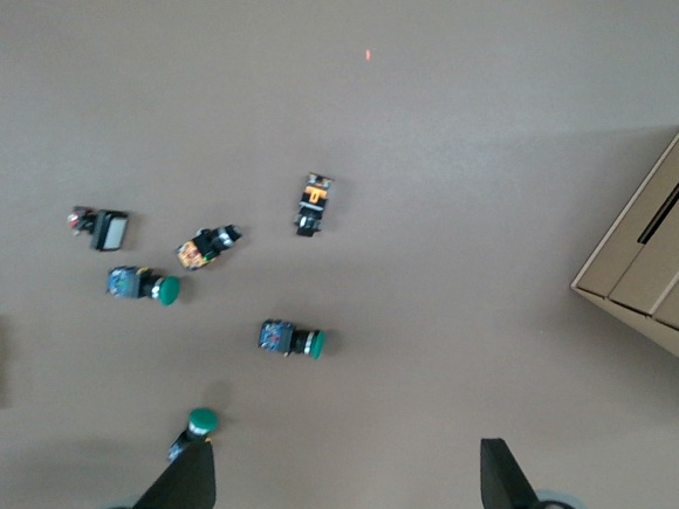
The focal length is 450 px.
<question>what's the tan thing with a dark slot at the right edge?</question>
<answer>a cardboard box</answer>
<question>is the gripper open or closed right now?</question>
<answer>it's open, with its two dark fingers well apart.</answer>
<question>What's the spacing between the jaw tips and the green-capped push buttons at [290, 339]? Report lengths in cm. Tell me briefly.</question>
<answer>roughly 41.9 cm</answer>
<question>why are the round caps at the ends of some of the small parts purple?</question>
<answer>they aren't purple, those round caps are green.</answer>
